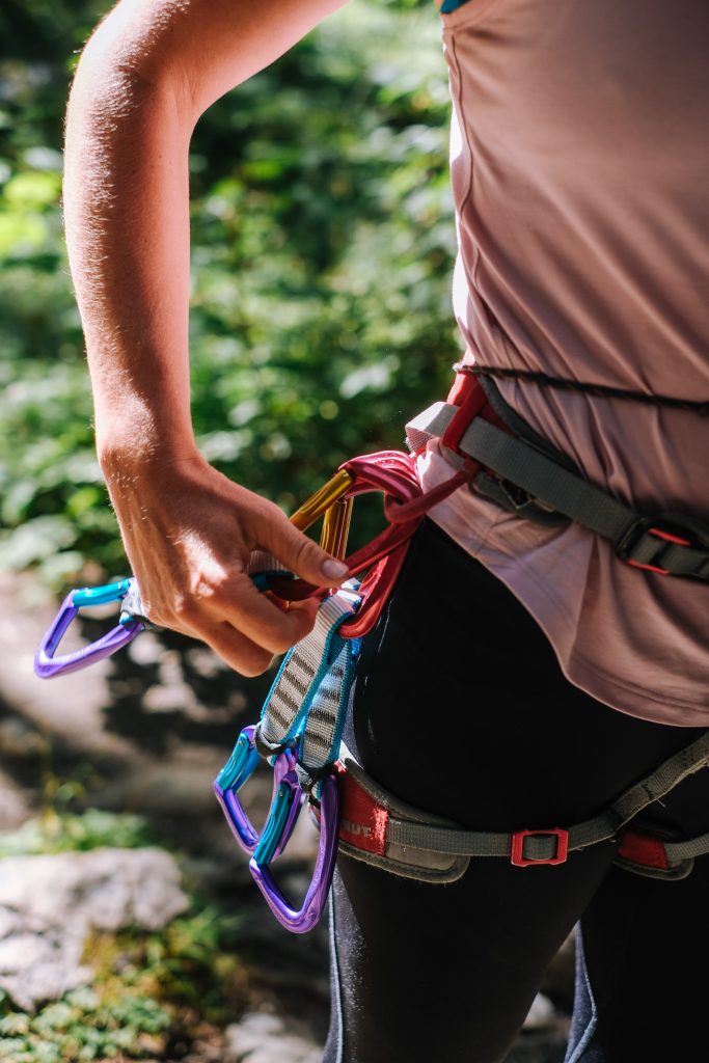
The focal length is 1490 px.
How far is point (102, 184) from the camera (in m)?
0.726
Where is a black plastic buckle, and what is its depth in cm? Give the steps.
Pixel: (654, 541)
Edges: (618, 555), (692, 528)
Span in pixels = √((692 − 618)² + (555 − 528)²) = 79 px
Physical span ≈ 3.9 cm
Depth = focal length × physical span ÷ span in pixels = 1490 × 3.9 ÷ 79 = 73.6 cm
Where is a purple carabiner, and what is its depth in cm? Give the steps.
Pixel: (319, 873)
Edges: (282, 925), (336, 780)
Span in pixels = √((336 − 282)² + (925 − 780)²) = 155 px
Physical span ≈ 8.2 cm
Depth = focal length × physical span ÷ span in pixels = 1490 × 8.2 ÷ 155 = 78.8 cm
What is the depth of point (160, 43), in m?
0.715
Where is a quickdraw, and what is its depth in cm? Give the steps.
Pixel: (299, 676)
Edges: (269, 905), (354, 459)
Span in pixels = √((354 − 269)² + (905 − 459)²) = 454 px
Physical span ≈ 24.3 cm
Depth = focal length × physical span ÷ span in pixels = 1490 × 24.3 ÷ 454 = 79.8 cm
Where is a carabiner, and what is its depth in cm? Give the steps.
Pixel: (374, 550)
Edges: (341, 631), (387, 451)
Span in pixels = √((387 − 341)² + (631 − 451)²) = 186 px
Physical span ≈ 9.7 cm
Depth = focal length × physical span ÷ span in pixels = 1490 × 9.7 ÷ 186 = 77.7 cm
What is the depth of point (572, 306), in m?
0.723
